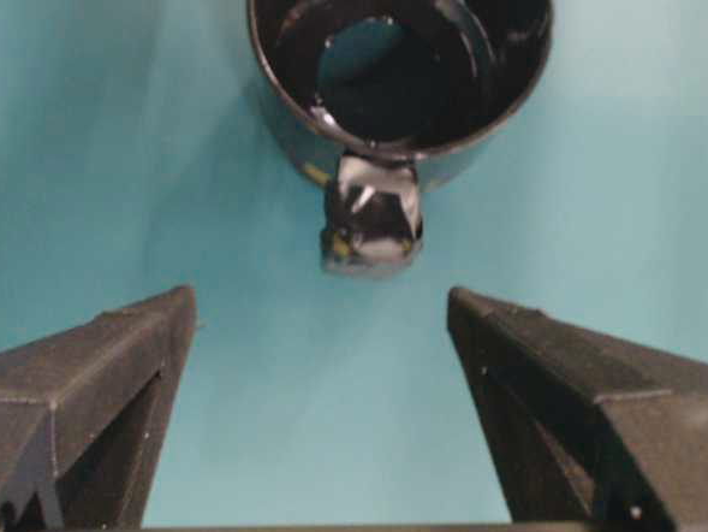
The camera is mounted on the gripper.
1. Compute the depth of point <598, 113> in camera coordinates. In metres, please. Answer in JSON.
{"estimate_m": 0.247}
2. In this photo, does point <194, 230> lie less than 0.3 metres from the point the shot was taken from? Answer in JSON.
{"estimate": true}
